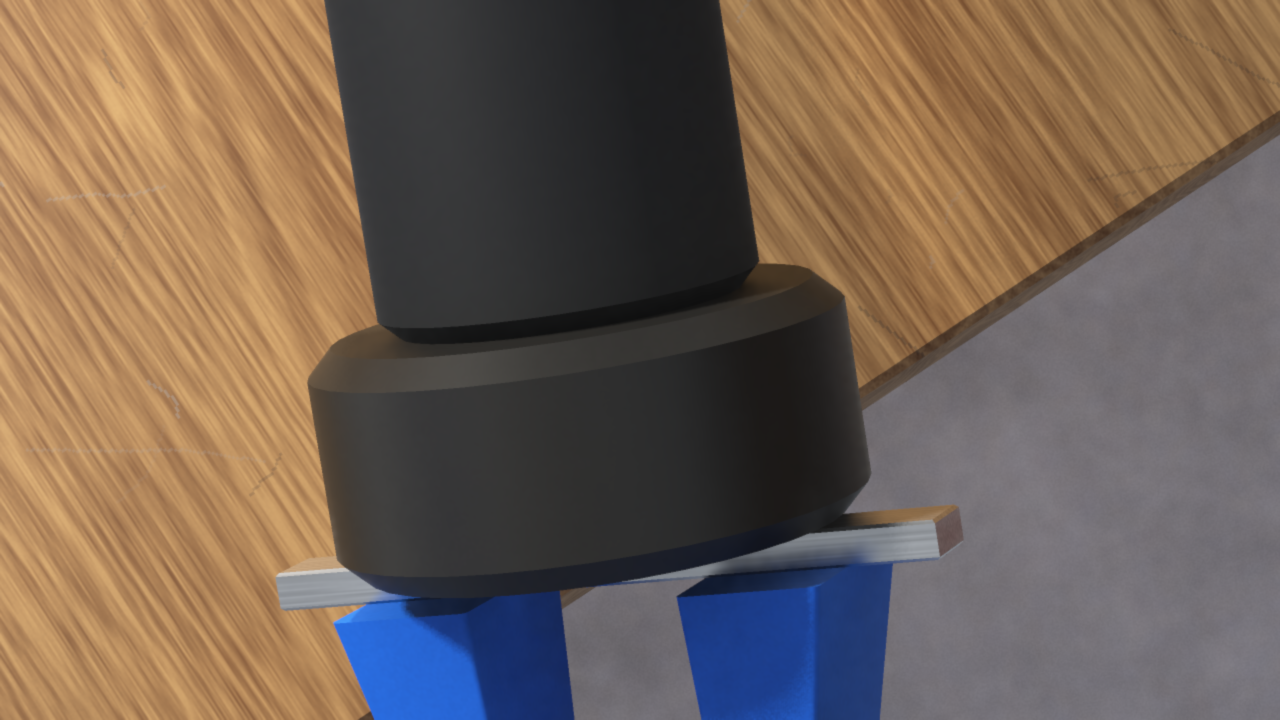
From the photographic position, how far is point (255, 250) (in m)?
0.948

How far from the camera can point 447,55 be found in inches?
24.03

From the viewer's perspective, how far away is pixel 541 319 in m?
0.614

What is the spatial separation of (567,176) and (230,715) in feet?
1.140

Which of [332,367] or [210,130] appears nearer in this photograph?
[332,367]

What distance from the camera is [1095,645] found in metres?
1.662

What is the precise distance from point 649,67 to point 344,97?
47mm

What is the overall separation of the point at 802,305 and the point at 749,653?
51mm

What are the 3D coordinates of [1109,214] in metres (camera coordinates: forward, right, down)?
(0.948, 0.104, -0.032)

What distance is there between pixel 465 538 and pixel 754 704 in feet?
0.166

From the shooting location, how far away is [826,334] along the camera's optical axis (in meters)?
0.625

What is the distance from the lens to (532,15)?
608mm

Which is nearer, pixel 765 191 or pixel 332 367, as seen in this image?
pixel 332 367

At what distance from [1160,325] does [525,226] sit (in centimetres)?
109.1

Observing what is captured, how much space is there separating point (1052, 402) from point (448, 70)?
1.084m

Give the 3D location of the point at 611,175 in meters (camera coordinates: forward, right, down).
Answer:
(0.612, -0.004, -0.026)

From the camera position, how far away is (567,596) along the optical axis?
3.102 feet

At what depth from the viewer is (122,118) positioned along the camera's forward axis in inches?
37.53

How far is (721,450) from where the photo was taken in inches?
23.97

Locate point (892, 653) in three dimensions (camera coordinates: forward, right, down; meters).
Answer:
(1.662, 0.098, 0.114)

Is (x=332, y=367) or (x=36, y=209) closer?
(x=332, y=367)
